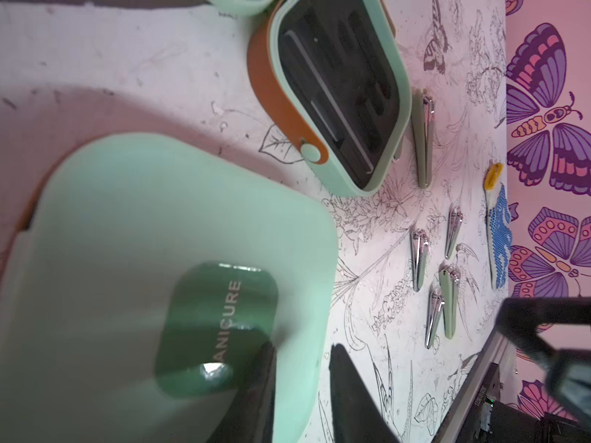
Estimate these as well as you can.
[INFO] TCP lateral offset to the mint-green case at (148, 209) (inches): left: 1.7
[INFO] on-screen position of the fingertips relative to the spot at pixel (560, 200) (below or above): below
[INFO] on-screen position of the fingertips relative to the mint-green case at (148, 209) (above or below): below
